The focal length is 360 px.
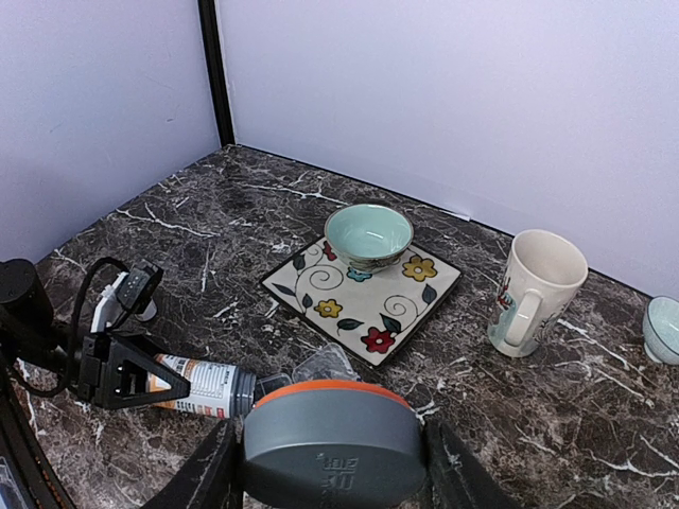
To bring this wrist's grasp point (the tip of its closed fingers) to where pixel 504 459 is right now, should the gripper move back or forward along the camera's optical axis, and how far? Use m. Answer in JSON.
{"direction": "forward", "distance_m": 0.215}

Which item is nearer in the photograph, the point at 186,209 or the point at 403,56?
the point at 403,56

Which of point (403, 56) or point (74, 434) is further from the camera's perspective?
point (403, 56)

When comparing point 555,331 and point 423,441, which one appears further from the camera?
point 555,331

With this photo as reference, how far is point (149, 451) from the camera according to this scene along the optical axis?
323mm

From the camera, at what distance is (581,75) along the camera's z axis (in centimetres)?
39.2

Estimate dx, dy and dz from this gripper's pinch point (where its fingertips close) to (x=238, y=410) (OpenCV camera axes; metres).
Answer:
(-0.085, 0.092, 0.215)

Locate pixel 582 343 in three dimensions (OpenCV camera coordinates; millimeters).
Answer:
(348, 121, 406)

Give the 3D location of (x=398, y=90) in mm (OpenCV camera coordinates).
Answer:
(121, -292, 592)

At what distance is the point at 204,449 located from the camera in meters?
0.075

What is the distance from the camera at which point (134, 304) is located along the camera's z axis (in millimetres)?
313

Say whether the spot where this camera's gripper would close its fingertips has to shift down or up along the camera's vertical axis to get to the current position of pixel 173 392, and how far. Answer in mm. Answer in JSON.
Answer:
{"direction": "down", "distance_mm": 72}

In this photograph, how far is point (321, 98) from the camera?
697 mm

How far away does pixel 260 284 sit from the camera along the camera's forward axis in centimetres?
49.8

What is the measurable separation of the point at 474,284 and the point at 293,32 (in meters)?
0.589

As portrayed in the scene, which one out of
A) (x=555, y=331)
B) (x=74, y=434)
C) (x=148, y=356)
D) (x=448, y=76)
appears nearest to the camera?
(x=148, y=356)

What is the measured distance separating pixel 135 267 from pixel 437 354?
35.2cm

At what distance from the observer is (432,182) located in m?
0.659

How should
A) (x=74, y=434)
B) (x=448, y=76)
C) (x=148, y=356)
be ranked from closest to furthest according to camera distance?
(x=148, y=356), (x=74, y=434), (x=448, y=76)

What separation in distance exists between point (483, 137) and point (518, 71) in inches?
5.10

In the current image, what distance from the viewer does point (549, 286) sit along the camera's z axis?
0.310 metres

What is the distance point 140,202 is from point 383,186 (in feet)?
1.709

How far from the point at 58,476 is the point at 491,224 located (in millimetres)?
766

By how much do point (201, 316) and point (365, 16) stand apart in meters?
0.559

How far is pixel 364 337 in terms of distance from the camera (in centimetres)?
42.8

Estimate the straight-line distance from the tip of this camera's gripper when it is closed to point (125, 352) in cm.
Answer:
25.9

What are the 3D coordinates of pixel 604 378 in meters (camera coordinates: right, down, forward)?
(0.357, 0.160, 0.362)
